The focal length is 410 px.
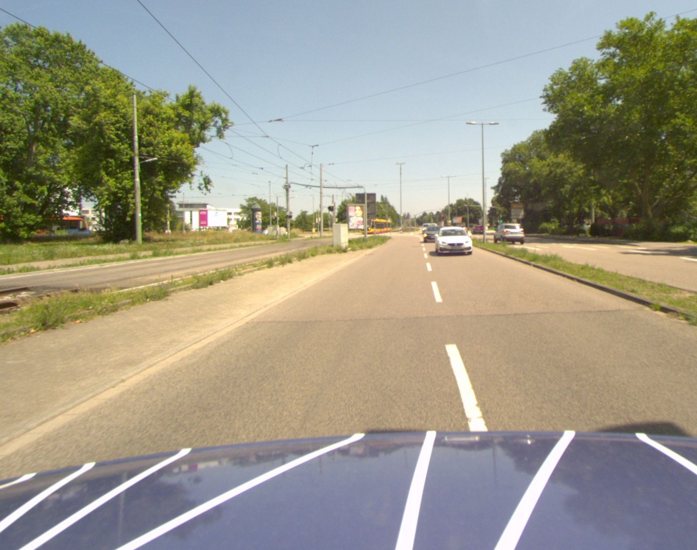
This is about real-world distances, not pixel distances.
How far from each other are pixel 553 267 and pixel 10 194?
39732mm

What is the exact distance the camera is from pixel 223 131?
38.9m

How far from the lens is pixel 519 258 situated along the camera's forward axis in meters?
16.1

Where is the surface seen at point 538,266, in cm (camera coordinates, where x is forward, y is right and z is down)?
(1334, 670, -25)

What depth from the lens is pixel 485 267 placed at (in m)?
15.1

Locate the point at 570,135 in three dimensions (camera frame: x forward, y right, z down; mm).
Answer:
(31208, 19268, -11941)

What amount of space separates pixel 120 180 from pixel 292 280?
985 inches

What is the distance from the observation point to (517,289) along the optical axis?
390 inches

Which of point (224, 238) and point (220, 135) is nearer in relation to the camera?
point (220, 135)

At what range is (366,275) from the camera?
14.3 m

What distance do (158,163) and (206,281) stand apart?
26388 mm

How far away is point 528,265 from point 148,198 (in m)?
28.7

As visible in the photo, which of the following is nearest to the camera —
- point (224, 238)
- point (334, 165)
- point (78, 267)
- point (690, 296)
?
point (690, 296)

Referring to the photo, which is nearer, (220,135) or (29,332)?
(29,332)

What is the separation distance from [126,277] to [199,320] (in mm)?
8210

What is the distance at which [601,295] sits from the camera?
316 inches

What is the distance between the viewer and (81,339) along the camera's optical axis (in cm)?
723

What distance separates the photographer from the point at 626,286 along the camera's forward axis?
349 inches

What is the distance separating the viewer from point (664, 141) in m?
27.7

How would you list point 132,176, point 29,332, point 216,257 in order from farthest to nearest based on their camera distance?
point 132,176 → point 216,257 → point 29,332

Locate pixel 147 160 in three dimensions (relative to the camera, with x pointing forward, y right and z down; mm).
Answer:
(34748, -14958, -9112)

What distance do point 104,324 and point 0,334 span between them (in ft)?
4.22

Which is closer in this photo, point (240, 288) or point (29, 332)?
point (29, 332)
